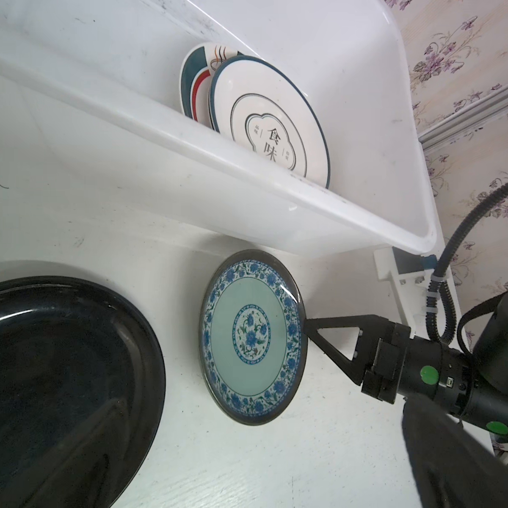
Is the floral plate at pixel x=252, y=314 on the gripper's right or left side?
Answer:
left
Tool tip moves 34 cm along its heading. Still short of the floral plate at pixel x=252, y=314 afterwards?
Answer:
nope
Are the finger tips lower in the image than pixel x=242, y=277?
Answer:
yep
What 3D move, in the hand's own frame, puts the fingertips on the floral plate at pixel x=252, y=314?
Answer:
left 1.6 cm; down 9.1 cm; forward 16.1 cm
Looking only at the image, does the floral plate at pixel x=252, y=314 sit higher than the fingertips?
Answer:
yep
